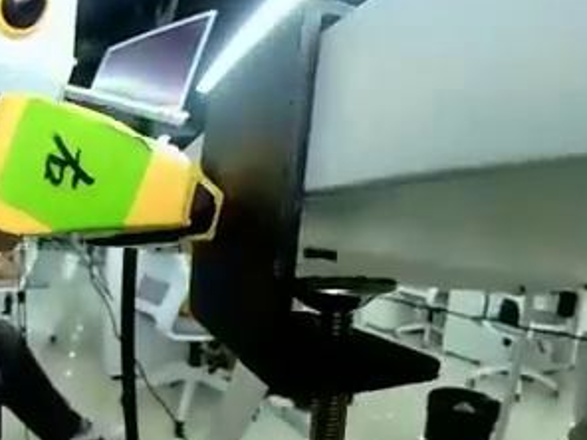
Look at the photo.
### Any idea how far the surface at (165,284) is from the surface at (185,26)?
Looks like 3.0 ft.

### How far does the camera sit from the surface at (262,280)?
I'd estimate 0.2 ft.

### Depth estimate for the surface at (74,361), please.
Approximately 6.2 ft.

### Along the viewing direction, how far away is the surface at (552,316)?
Depth: 6.4 ft.

